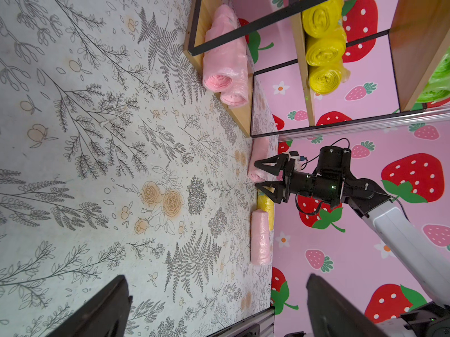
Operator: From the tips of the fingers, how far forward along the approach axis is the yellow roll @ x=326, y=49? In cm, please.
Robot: 26
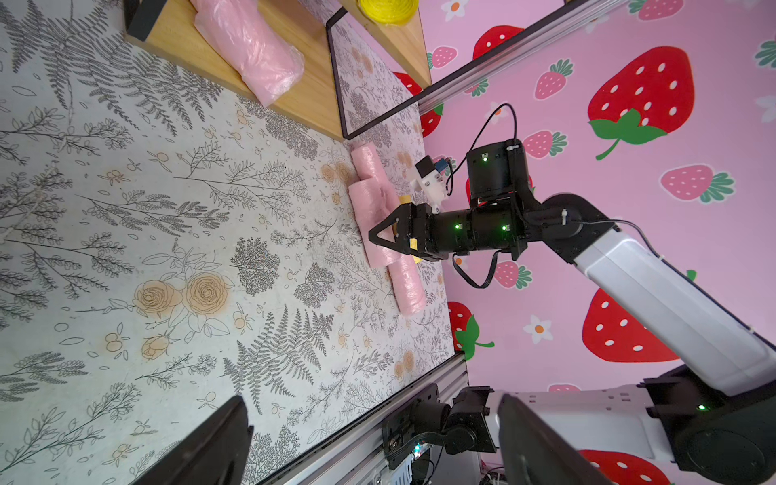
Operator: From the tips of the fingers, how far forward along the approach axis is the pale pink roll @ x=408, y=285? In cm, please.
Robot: 36
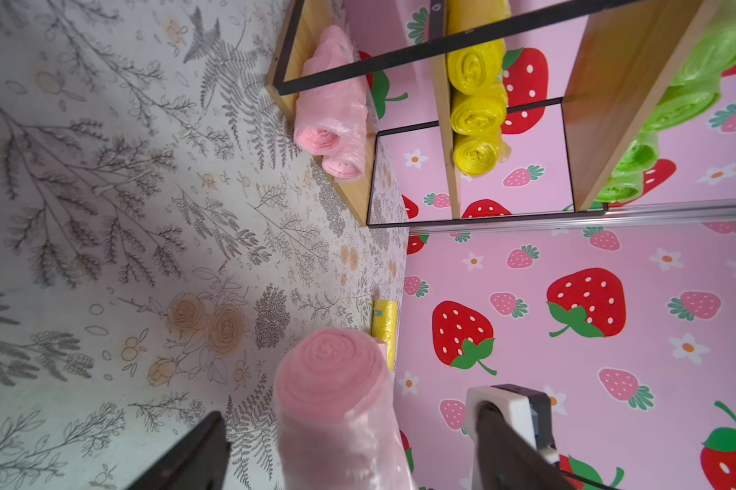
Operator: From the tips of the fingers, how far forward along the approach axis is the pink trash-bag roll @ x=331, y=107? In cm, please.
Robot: 28
